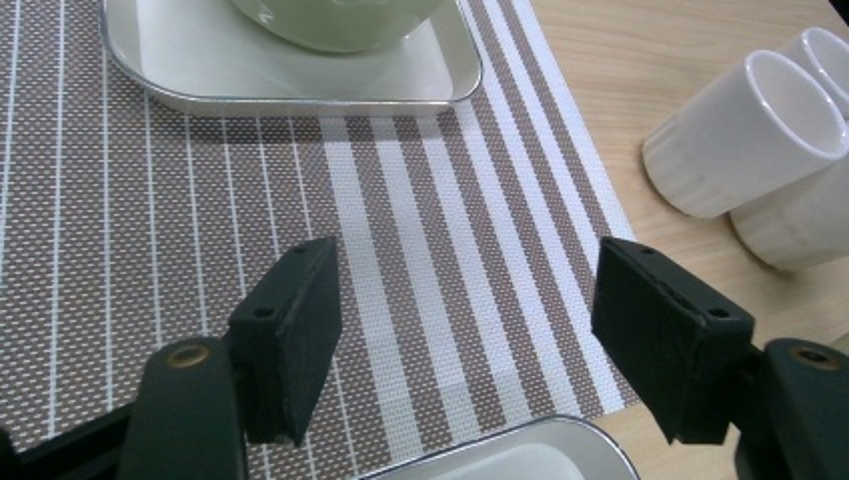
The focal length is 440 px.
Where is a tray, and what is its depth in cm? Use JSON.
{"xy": [303, 85], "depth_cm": 18.7}
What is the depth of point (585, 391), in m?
0.178
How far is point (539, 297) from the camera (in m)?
0.189
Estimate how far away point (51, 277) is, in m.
0.129
